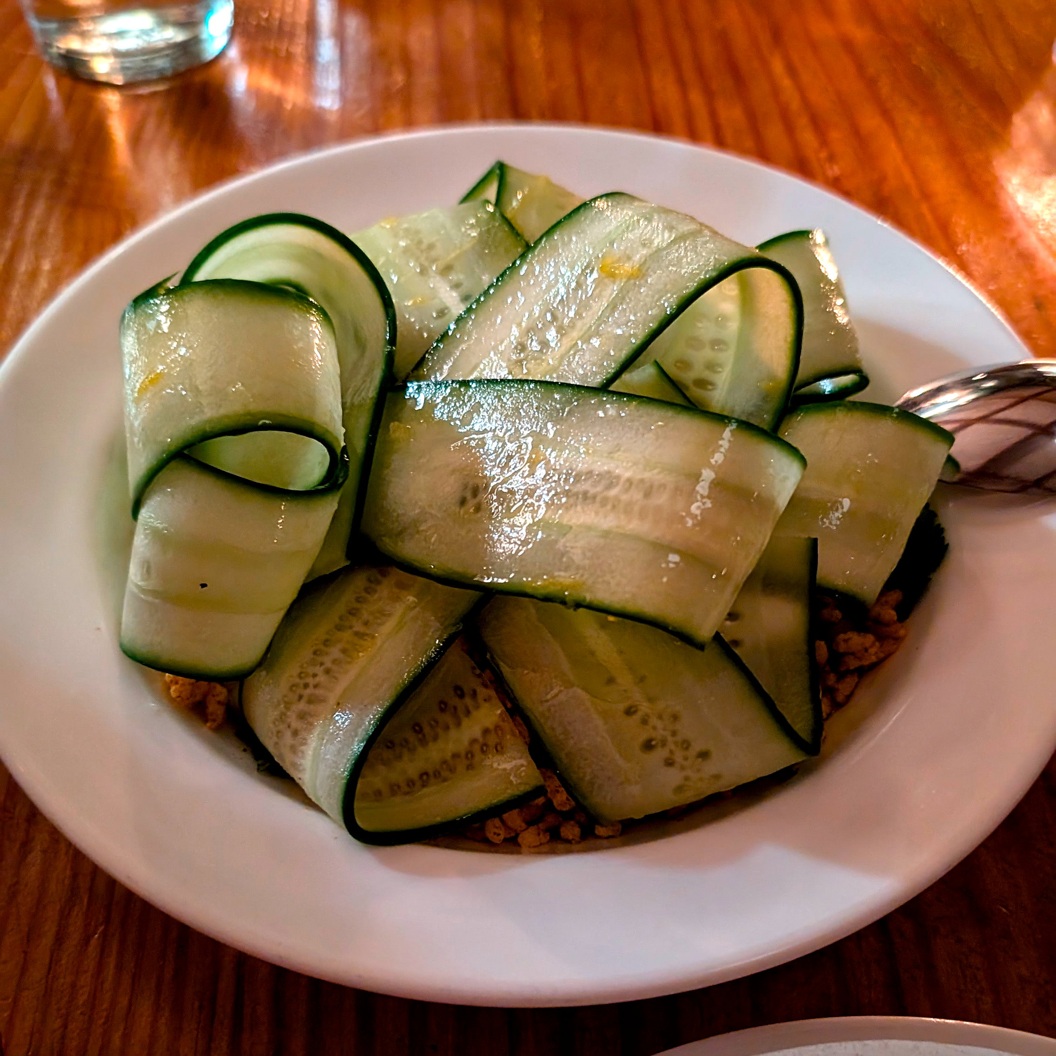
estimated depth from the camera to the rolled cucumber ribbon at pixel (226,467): 27.1 cm
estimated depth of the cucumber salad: 25.5 cm
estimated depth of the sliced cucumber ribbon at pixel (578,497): 25.0 cm
